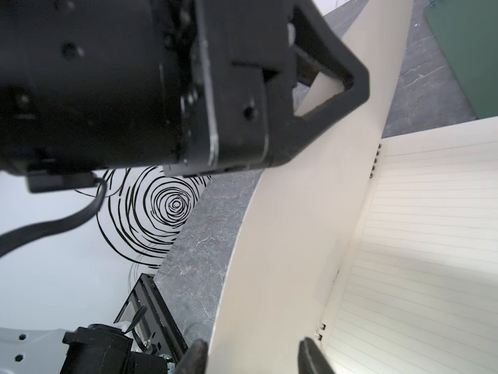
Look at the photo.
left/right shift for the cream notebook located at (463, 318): right 5.8 inches
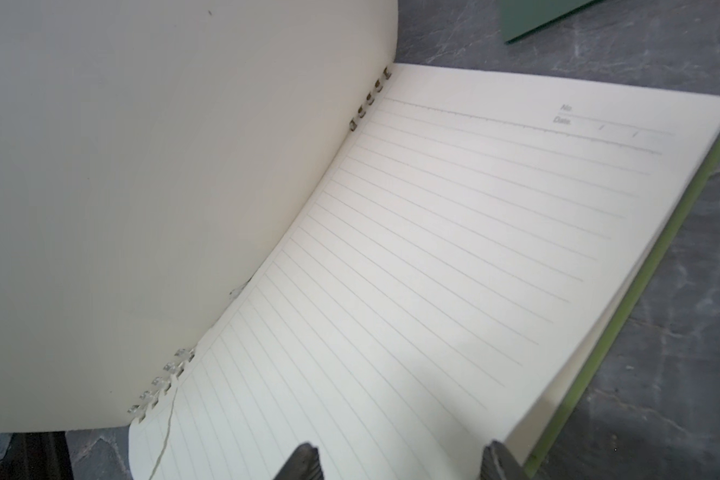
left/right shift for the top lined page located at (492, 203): right 1.5 inches
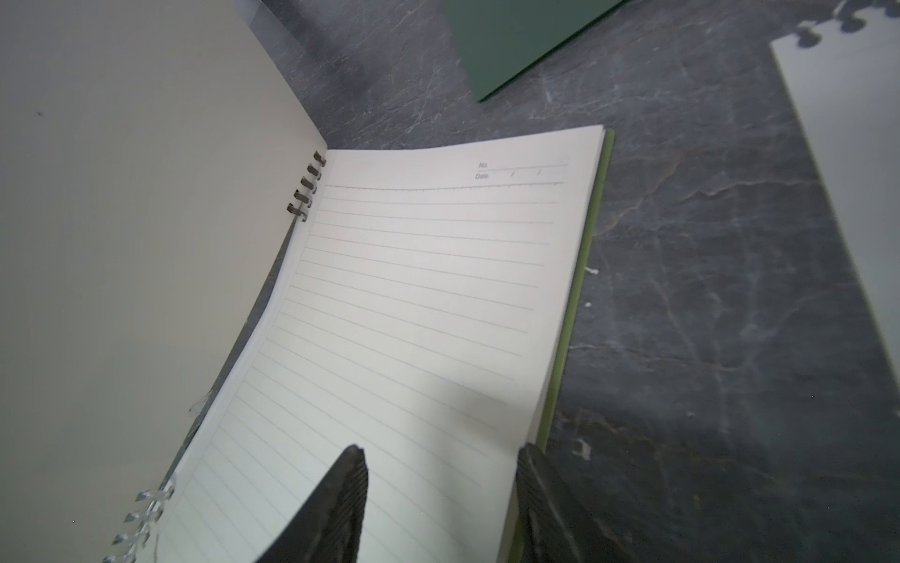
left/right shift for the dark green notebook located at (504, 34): right 1.3 inches
